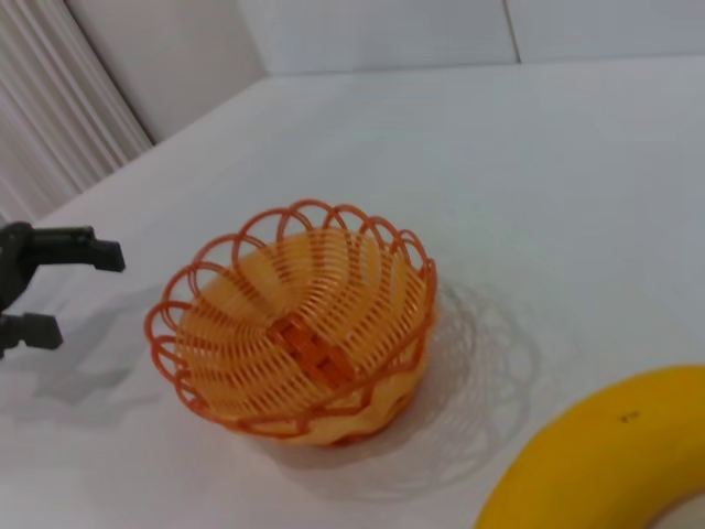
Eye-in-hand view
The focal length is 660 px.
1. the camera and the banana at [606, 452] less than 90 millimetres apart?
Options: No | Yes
No
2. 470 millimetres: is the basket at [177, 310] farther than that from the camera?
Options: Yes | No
No
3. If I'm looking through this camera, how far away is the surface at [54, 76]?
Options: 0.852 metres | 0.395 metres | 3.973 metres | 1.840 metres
1.840 metres
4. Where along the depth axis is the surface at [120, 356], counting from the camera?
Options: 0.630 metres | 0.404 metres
0.404 metres
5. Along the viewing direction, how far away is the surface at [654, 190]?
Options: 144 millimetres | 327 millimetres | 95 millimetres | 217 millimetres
327 millimetres
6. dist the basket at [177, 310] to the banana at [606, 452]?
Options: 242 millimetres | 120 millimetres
242 millimetres
